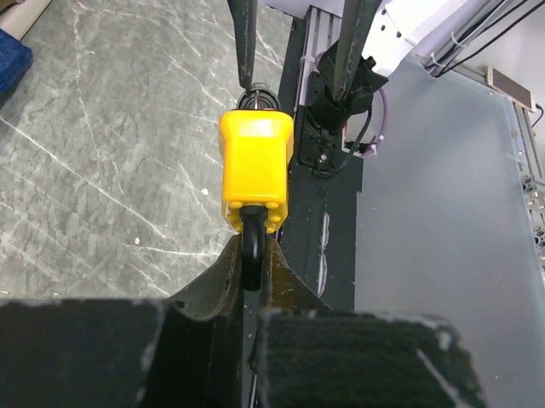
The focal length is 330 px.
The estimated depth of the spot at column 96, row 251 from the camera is 374 millimetres.
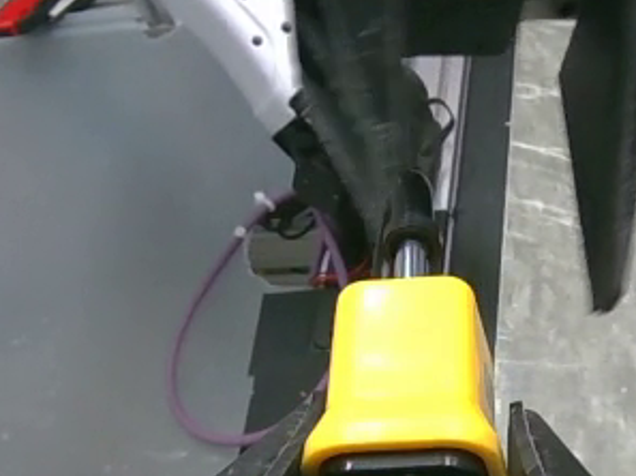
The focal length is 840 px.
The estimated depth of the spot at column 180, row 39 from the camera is 823 millimetres.
